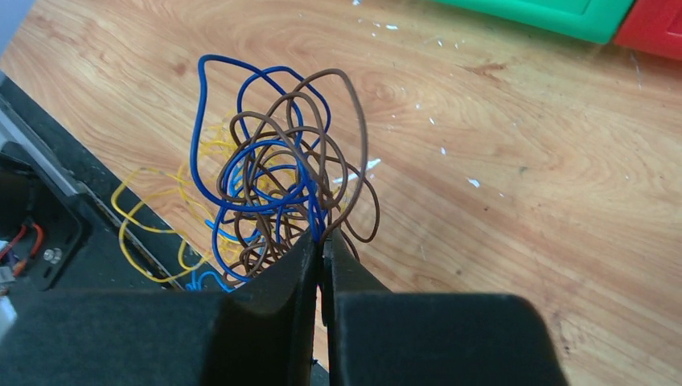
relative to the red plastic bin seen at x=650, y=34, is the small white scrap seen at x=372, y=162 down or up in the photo down
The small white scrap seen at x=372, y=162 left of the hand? no
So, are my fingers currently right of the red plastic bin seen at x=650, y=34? no
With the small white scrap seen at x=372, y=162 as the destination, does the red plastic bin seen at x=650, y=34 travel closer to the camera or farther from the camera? farther
